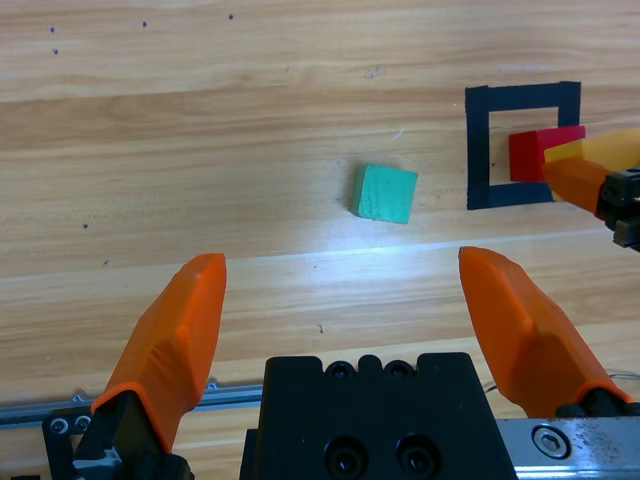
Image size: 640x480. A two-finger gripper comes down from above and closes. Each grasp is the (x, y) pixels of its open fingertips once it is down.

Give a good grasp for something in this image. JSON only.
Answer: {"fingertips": [[341, 187], [414, 199]]}

